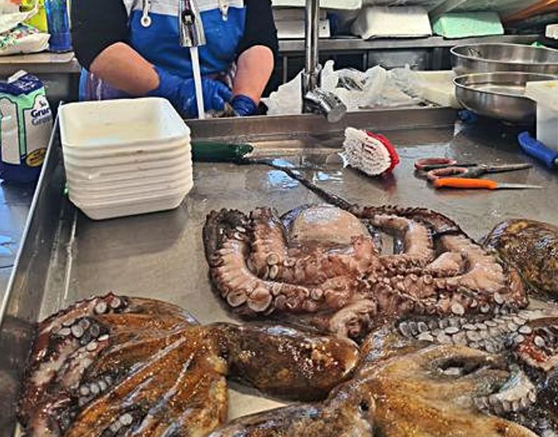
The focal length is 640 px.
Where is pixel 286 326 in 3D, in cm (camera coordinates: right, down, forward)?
(1, 19, 116)

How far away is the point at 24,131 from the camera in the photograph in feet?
6.03

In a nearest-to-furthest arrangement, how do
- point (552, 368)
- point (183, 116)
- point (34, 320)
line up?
point (552, 368)
point (34, 320)
point (183, 116)

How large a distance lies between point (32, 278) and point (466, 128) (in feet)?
5.86

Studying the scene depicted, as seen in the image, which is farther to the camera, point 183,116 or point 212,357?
point 183,116

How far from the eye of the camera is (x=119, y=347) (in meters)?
1.07

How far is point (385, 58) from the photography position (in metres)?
4.32

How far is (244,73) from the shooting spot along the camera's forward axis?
281 centimetres

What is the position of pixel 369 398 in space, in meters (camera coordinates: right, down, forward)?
(0.13, 0.26, 0.93)

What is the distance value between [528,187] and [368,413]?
47.7 inches

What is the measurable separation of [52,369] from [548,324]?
835mm

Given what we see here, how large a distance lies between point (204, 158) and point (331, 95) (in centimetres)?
57

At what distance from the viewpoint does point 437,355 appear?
1032 mm

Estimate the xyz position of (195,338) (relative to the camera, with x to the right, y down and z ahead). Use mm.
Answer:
(-137, 197, 1077)

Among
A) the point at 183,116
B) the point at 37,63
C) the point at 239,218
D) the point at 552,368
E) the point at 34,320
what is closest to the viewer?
the point at 552,368

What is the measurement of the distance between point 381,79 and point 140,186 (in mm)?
1424

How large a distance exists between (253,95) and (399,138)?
720mm

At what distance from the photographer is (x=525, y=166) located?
2.04 metres

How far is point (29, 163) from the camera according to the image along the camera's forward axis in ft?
6.16

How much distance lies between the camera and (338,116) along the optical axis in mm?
2278

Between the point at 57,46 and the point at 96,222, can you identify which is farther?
the point at 57,46

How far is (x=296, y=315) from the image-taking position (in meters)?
1.25
